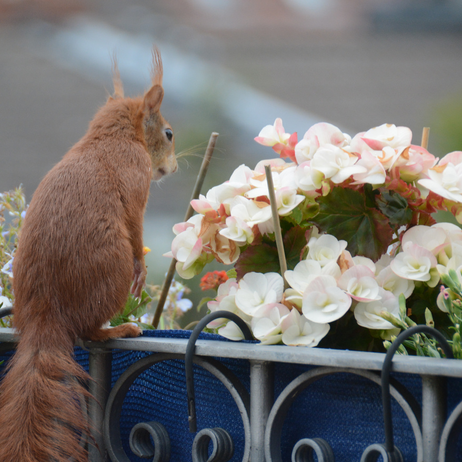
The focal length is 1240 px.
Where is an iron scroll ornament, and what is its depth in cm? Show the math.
Location: (325, 451)
Edges: (264, 433), (422, 461)
Apparent span = √((422 − 264)² + (461 − 433)²) = 160 px
Physical span ≈ 12.9 cm
Distance = focal length × physical span ÷ apparent span = 1240 × 12.9 ÷ 160 = 100.0 cm
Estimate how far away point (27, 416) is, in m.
1.063
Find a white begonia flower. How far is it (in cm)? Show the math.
Location: (324, 300)
Edges: (302, 300), (352, 301)
Apparent span = √((352 − 302)² + (301 − 300)²) = 50 px
Physical span ≈ 4.1 cm
Distance = focal length × physical span ÷ apparent span = 1240 × 4.1 ÷ 50 = 101.7 cm
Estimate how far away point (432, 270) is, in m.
1.052
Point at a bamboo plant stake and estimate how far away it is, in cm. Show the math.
Location: (186, 217)
Edges: (153, 326), (214, 132)
Apparent span = √((214 − 153)² + (326 − 132)²) = 203 px
Physical span ≈ 19.7 cm
Distance = focal length × physical span ÷ apparent span = 1240 × 19.7 ÷ 203 = 120.3 cm
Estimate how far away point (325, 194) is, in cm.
109.5
